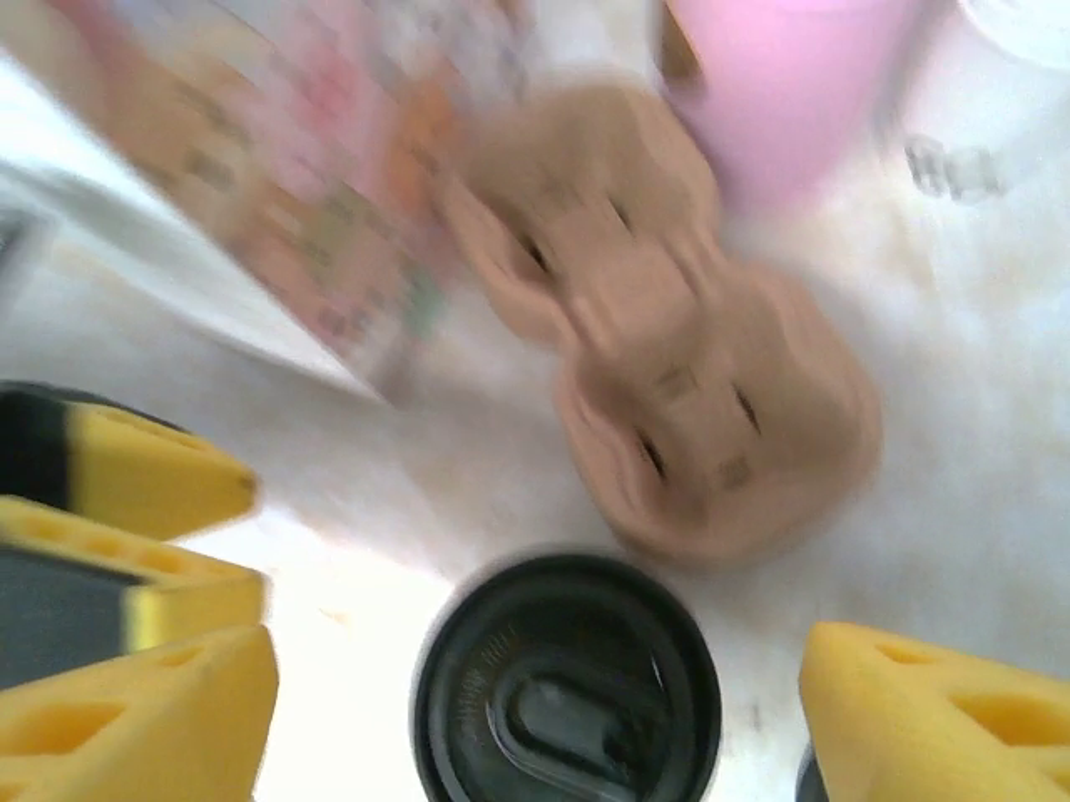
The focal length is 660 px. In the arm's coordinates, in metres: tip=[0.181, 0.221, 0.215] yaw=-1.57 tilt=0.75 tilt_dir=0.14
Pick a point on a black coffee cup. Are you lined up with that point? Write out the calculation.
Black coffee cup: pixel (569, 689)
Spot straight below the gripper: (581, 631)
Offset right in the image ≈ -0.003 m
Offset up in the image ≈ -0.015 m
Image right, in the arm's axes = (cos(yaw), sin(yaw)) = (cos(-1.57), sin(-1.57)) = (0.001, -1.000)
Image up, in the arm's axes = (-sin(yaw), cos(yaw)) = (1.000, 0.001)
Move = offset right × image right + offset up × image up = -0.003 × (0.001, -1.000) + (-0.015) × (1.000, 0.001) = (-0.015, 0.003) m
New position = tip + move = (0.181, 0.221) + (-0.015, 0.003) = (0.166, 0.224) m
Distance to move = √((-0.015)² + 0.003²) = 0.015 m
Lined up (within 0.02 m)? 0.015 < 0.02, so yes
